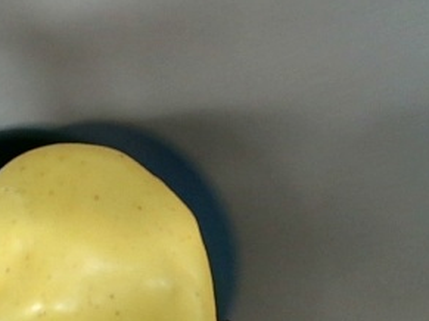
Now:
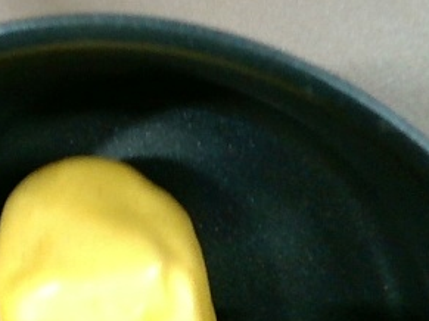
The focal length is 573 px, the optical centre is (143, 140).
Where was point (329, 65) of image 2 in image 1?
[188, 108]
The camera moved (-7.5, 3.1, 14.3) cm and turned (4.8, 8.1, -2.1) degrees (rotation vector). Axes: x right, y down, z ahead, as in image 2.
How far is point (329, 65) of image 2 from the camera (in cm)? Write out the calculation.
Same point in image 1: (188, 108)
Lens distortion: small
Corrected for the turn = (188, 108) rotated by (-4.8, -8.1, 2.1) degrees = (107, 156)
Disparity in x = 107 - 329 = -222 px
Pixels from centre = 107 - 143 = -36 px
Depth = (focal length · move right - pixels from centre · move ahead) / disparity = (573 · (-7.5) - (-36) · 14.3) / (-222) = (-4297.5 - (-514.8)) / (-222) = -3782.7 / (-222) = 17.0 cm
